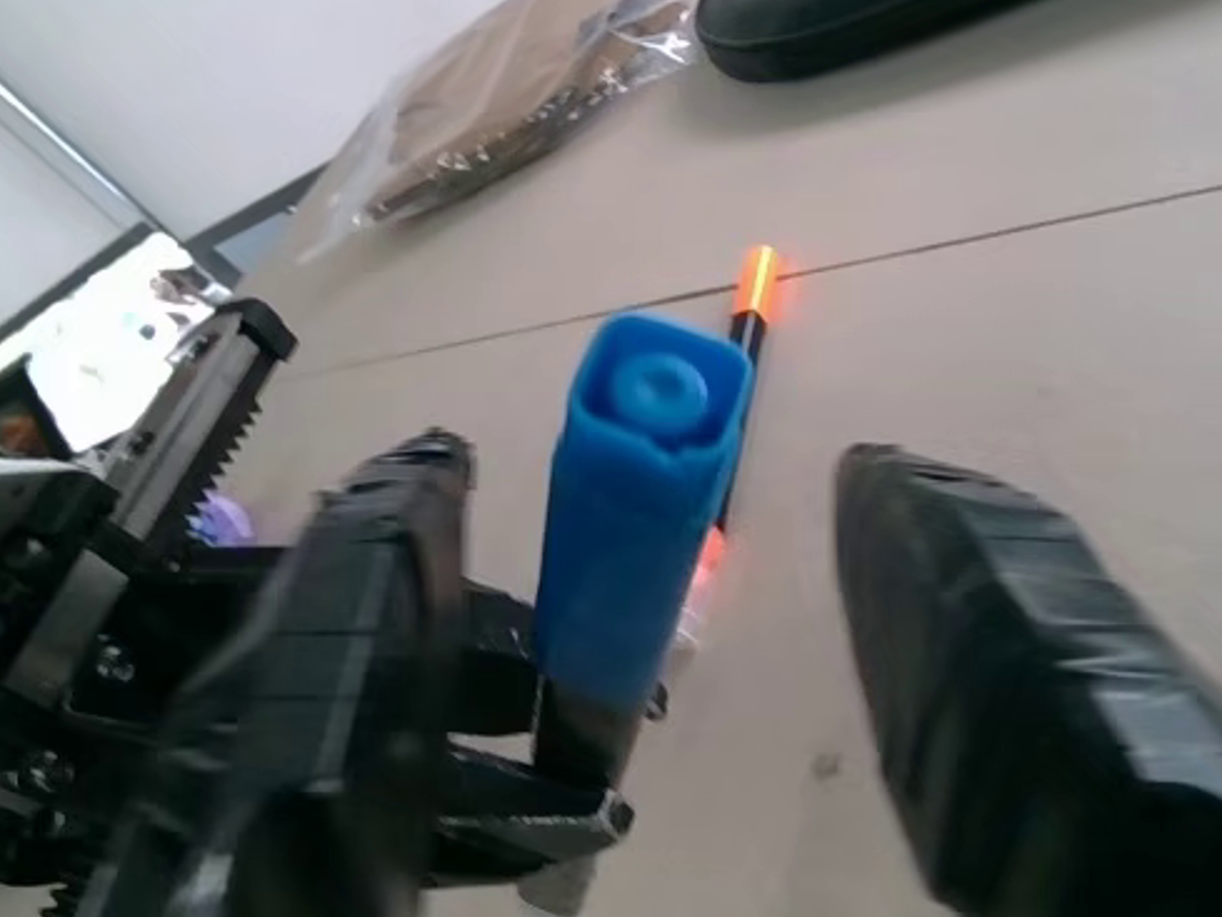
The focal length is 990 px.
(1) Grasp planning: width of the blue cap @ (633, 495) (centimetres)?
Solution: 1.5 cm
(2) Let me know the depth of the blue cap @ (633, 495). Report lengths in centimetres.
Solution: 8.9 cm
